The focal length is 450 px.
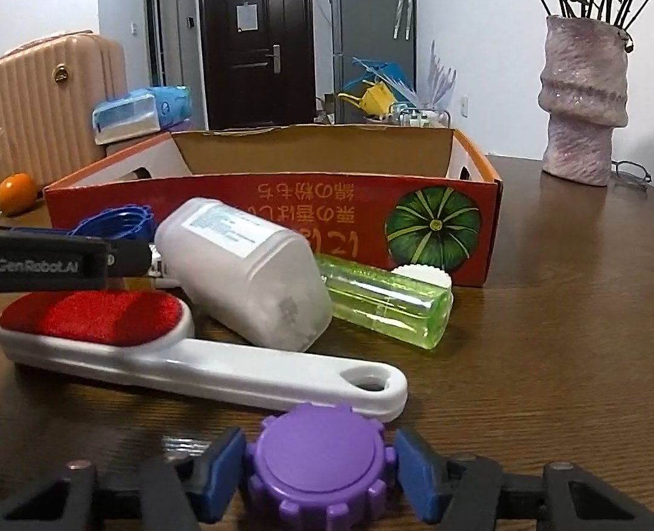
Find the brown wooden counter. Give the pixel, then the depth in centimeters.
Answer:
(621, 349), 21.3 centimeters

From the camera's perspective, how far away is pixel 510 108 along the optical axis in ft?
4.329

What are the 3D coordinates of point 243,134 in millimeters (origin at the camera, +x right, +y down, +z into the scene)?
(-92, -149, 486)

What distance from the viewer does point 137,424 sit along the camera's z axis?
173 mm

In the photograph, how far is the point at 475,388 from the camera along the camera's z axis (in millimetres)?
191

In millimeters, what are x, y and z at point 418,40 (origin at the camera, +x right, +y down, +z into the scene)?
(590, -1495, 2650)

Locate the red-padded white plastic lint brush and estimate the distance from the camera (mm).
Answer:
(199, 355), 185 mm

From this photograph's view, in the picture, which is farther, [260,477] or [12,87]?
[12,87]

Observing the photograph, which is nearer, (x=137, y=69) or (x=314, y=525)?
(x=314, y=525)

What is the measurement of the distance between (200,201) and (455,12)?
81.63 inches

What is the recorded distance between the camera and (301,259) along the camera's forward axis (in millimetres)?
198

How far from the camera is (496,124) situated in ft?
4.715

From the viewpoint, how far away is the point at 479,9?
148.3 centimetres

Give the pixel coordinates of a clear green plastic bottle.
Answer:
(386, 297)

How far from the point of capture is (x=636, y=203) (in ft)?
1.608

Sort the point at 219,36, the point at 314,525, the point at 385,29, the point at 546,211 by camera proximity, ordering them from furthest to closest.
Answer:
the point at 219,36 > the point at 385,29 > the point at 546,211 > the point at 314,525

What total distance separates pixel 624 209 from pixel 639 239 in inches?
4.27

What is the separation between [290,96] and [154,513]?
4.838m

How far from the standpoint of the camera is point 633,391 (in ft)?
0.594

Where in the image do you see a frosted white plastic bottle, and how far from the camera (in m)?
(247, 273), 0.190 m

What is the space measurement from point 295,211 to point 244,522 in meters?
0.188

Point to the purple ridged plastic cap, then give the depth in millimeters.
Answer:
(320, 475), 116 millimeters
